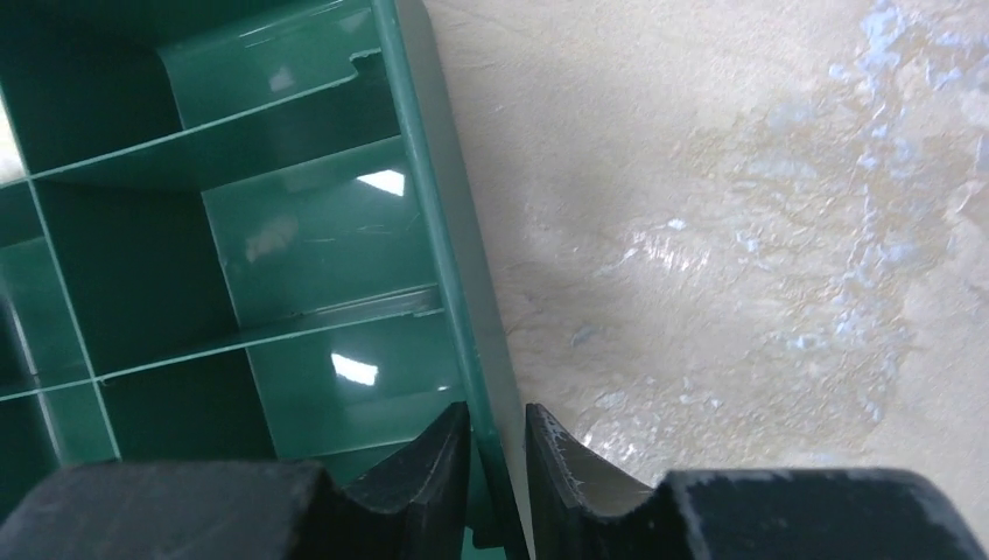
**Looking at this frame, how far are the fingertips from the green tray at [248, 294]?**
12.3 cm

